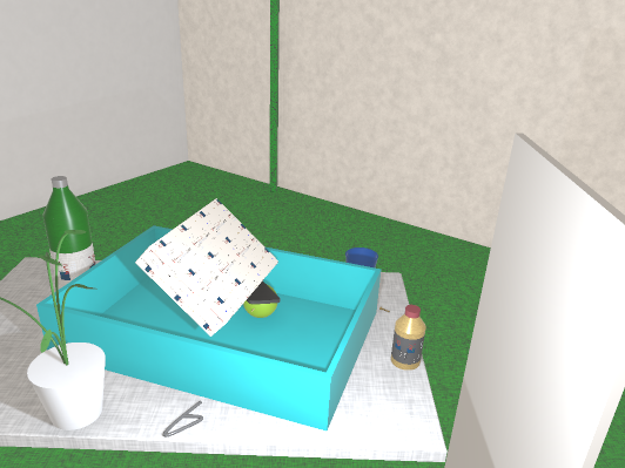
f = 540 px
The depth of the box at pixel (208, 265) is 1.093 m.
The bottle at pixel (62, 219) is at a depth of 1.145 m.
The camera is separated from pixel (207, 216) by 1.184 m.
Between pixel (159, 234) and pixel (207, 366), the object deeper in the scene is pixel (159, 234).
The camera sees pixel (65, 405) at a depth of 0.892 m.
